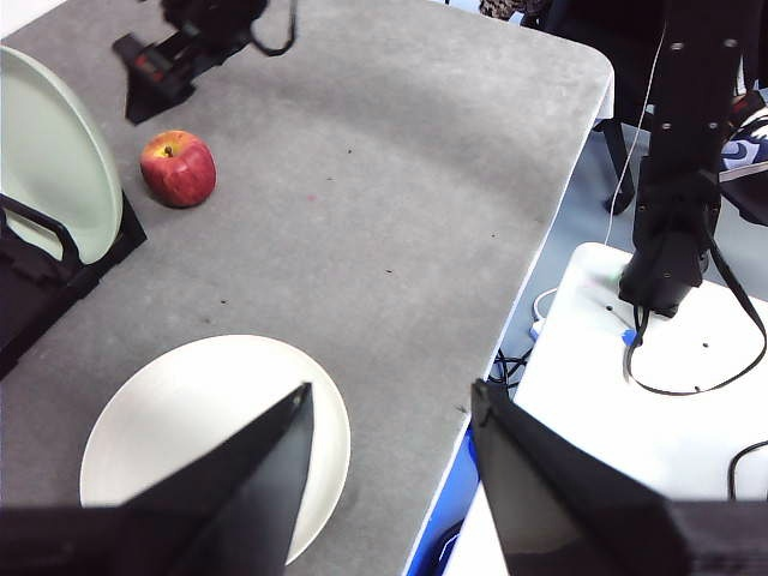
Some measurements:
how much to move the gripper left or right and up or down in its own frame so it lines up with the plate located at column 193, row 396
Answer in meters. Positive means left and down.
[0.169, 0.177]

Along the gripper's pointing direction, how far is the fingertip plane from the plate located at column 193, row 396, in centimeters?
28.9

